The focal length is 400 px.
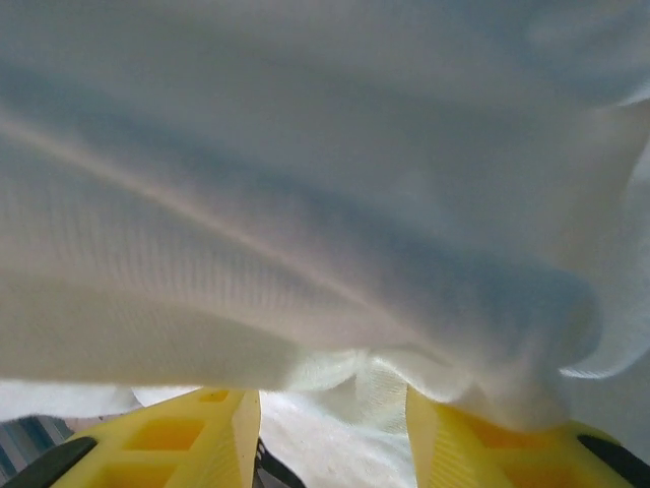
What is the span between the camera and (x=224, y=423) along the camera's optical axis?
69mm

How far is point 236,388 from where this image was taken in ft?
0.265

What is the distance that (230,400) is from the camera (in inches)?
3.06

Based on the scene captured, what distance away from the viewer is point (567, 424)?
0.066m

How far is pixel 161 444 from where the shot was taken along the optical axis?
2.84 inches

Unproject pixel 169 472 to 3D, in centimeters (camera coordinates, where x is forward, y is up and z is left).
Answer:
(5.8, -3.3, 2.3)

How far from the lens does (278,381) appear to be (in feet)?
0.268

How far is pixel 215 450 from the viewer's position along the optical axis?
0.063 metres

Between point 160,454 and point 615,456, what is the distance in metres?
0.068

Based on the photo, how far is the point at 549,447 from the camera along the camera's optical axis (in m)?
0.060

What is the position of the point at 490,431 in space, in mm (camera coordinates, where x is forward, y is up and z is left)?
(66, -31, -27)

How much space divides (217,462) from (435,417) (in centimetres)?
3.8

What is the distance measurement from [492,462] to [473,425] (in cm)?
1.1

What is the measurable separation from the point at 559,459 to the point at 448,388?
0.067 feet

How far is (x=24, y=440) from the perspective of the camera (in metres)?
0.257

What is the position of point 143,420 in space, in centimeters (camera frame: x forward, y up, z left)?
(7.0, -3.1, 3.3)
